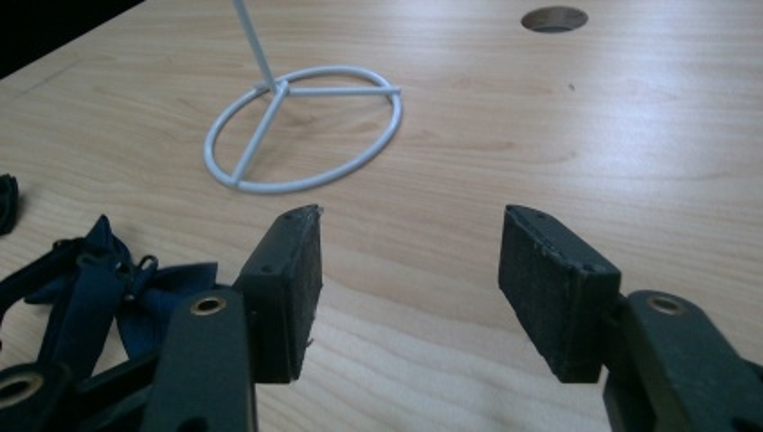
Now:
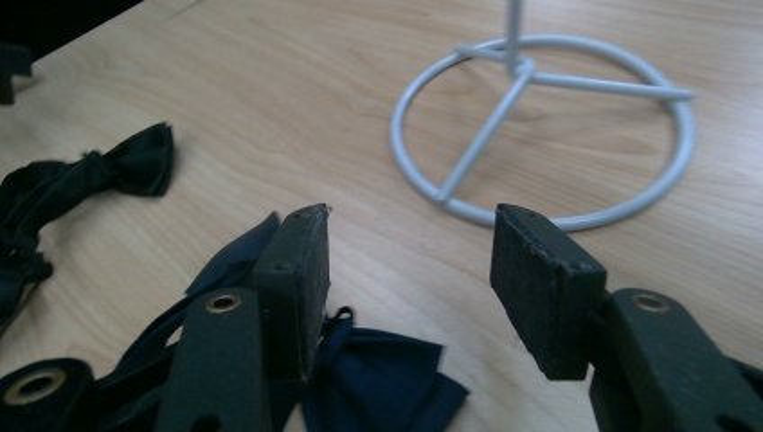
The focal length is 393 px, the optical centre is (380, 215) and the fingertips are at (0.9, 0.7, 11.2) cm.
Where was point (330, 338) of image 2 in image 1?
[137, 278]
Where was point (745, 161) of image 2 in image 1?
[432, 123]
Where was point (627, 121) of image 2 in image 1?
[366, 112]
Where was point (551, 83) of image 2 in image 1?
[305, 94]
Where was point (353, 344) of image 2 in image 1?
[155, 279]
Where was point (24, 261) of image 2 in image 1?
out of view
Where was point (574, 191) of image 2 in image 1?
[327, 161]
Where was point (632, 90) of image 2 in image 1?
[362, 91]
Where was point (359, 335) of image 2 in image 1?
[159, 272]
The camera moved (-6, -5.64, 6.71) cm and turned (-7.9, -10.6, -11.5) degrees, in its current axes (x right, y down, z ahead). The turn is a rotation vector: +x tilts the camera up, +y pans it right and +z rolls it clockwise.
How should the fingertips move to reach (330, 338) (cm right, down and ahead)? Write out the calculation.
Match in image 1: (137, 278)
Lens distortion: small
With the camera's turn undone = (137, 278) rotated by (7.9, 10.6, 11.5) degrees = (227, 182)
Parallax in y = 182 − 338 = -156 px
Pixels from centre = 182 − 215 = -33 px
Depth = (focal length × move down − pixels from centre × move ahead) ÷ parallax = (393 × (-5.64) − (-33) × 6.71) ÷ (-156) = (-2216.52 − (-221.43)) ÷ (-156) = -1995.09 ÷ (-156) = 12.8 cm
Right of the camera = (x − centre x) × depth ÷ focal length = (330 − 380) × 12.8 ÷ 393 = -1.6 cm
Down from the camera = (y − centre y) × depth ÷ focal length = (338 − 215) × 12.8 ÷ 393 = 4.0 cm
Offset = (right, down, depth) − fingertips = (-1.6, 4.0, 12.8) − (0.9, 0.7, 11.2) = (-2.5, 3.3, 1.6) cm
Between the fingers? no
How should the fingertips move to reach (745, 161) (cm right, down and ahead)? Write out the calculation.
Match in image 1: (432, 123)
Lens distortion: small
With the camera's turn undone = (432, 123) rotated by (7.9, 10.6, 11.5) degrees = (537, 79)
Parallax in x = 537 − 745 = -208 px
Pixels from centre = 537 − 380 = 157 px
Depth = (focal length × move right − pixels from centre × move ahead) ÷ parallax = (393 × (-6) − 157 × 6.71) ÷ (-208) = (-2358 − 1053.47) ÷ (-208) = -3411.47 ÷ (-208) = 16.4 cm
Right of the camera ≈ 15.4 cm
Down from the camera ≈ -2.3 cm
Offset = (right, down, depth) − fingertips = (15.4, -2.3, 16.4) − (0.9, 0.7, 11.2) = (14.5, -3.0, 5.2) cm
Between the fingers? no
